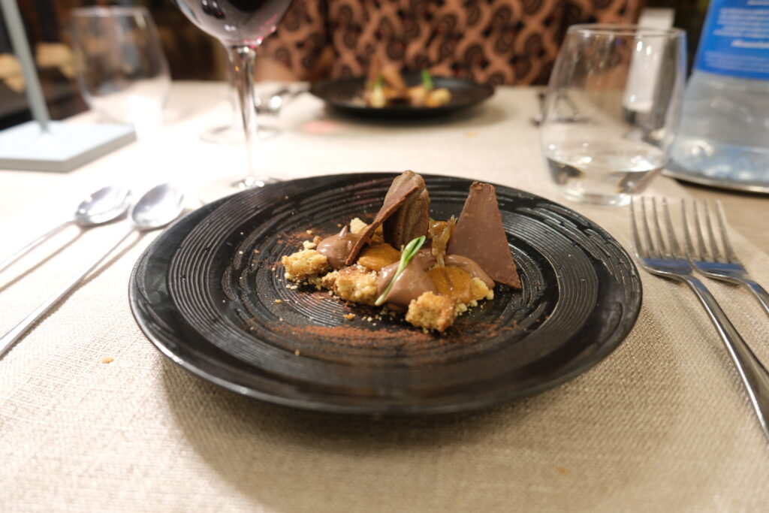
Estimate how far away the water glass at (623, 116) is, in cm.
35.2
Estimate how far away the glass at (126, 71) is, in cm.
53.2
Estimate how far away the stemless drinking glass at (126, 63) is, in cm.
53.2
